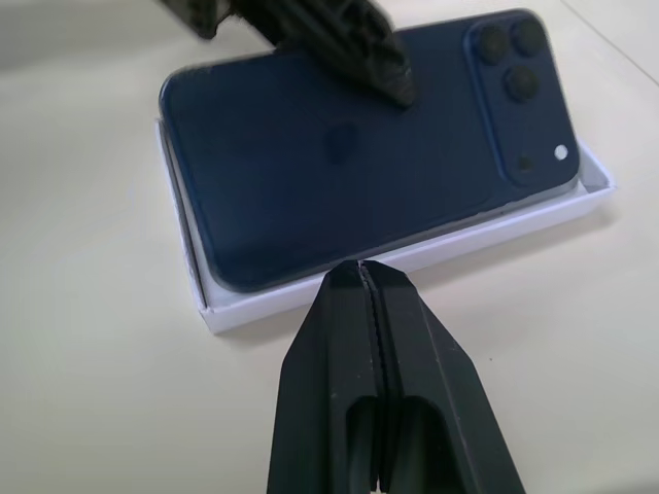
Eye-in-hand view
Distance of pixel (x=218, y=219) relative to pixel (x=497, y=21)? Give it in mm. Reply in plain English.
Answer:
~138 millimeters
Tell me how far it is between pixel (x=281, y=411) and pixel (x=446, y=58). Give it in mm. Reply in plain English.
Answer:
Just about 150 millimeters.
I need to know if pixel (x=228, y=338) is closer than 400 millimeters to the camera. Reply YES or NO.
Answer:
YES
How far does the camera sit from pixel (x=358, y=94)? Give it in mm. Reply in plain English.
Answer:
Depth: 148 millimeters.
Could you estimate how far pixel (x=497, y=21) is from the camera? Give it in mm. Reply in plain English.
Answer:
Depth: 165 millimeters.
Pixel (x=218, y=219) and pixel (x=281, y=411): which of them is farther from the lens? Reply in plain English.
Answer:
Pixel (x=218, y=219).
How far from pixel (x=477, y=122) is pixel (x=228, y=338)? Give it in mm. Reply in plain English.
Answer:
Approximately 131 millimeters.
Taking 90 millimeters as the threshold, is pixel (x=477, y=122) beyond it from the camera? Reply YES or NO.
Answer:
YES
